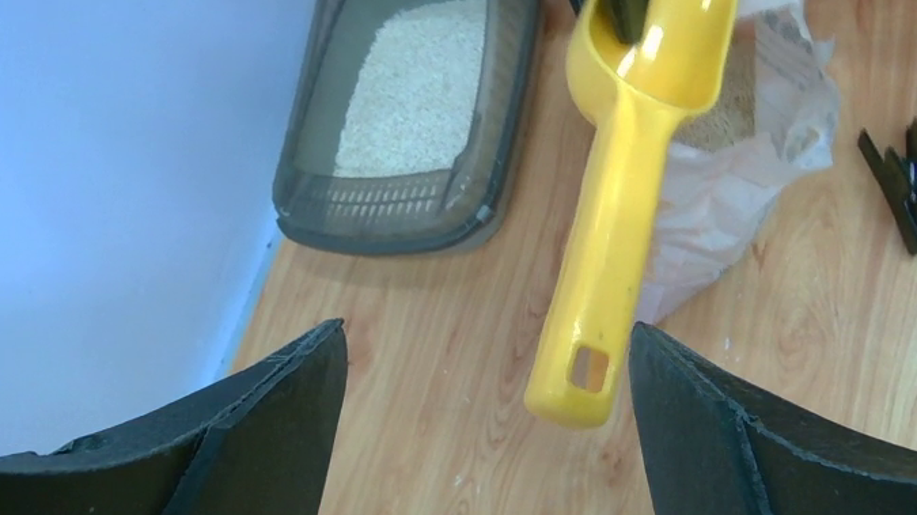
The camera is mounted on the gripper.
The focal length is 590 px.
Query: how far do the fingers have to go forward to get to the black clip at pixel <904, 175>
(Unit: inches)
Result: Roughly 8.6 in
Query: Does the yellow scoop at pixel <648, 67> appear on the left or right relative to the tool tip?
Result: Right
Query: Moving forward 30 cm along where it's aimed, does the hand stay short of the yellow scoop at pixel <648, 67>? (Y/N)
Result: N
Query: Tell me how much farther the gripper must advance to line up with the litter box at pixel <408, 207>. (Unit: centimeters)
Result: Roughly 28.7 cm
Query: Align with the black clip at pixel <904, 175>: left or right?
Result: Right
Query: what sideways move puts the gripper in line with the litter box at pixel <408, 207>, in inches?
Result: Left 2.9 in
